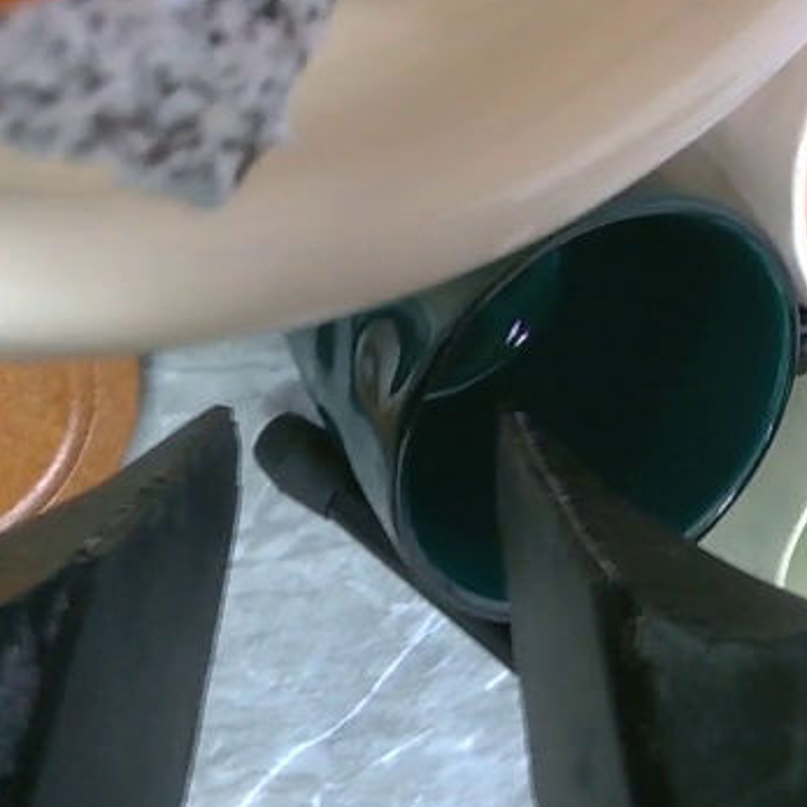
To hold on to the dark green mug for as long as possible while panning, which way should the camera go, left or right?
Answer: right
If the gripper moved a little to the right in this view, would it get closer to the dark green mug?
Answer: yes
